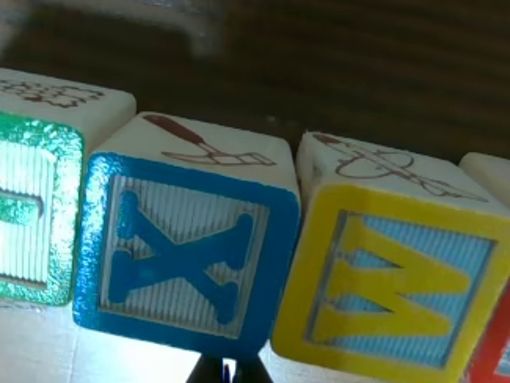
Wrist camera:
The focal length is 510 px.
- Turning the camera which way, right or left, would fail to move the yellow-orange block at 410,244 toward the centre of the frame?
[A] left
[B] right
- [A] left
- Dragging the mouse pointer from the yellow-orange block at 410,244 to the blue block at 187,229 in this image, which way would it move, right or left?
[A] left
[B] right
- [A] left
